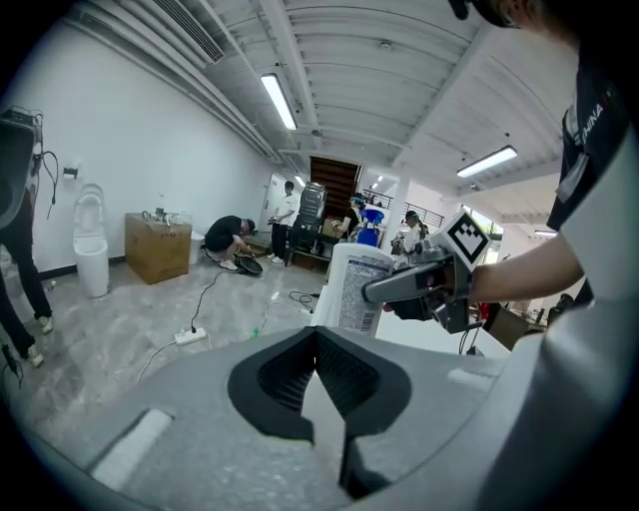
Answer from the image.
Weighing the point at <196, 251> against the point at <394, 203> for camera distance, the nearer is the point at <196, 251>.
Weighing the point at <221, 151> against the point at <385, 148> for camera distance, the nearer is the point at <221, 151>.
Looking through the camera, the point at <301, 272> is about 3.10 m away.
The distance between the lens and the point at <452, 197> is 2.94 m.
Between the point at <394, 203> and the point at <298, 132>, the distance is 2.75 m.
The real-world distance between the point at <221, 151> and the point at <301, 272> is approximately 2.98 m.
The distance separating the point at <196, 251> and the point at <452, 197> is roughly 5.55 m.
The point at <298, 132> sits 2.86 m from the camera.
